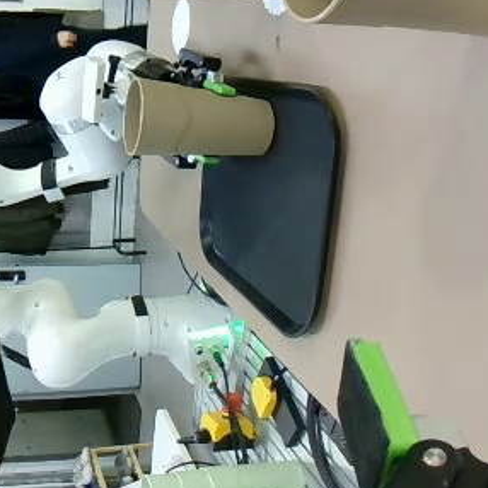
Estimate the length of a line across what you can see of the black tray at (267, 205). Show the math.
Real size ~ 26.5 cm
Opposite edges: (254, 306), (285, 85)
Size in pixels = sqrt((285 - 254)**2 + (306 - 85)**2) = 223 px
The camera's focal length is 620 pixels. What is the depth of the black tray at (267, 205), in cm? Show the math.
Distance = focal length * real size / size in pixels = 620 * 26.5 / 223 = 73.7 cm
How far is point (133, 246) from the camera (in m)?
4.850
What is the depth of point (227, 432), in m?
1.064
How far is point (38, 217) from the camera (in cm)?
429.4
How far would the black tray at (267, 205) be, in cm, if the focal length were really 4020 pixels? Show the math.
Distance = focal length * real size / size in pixels = 4020 * 26.5 / 223 = 477.7 cm
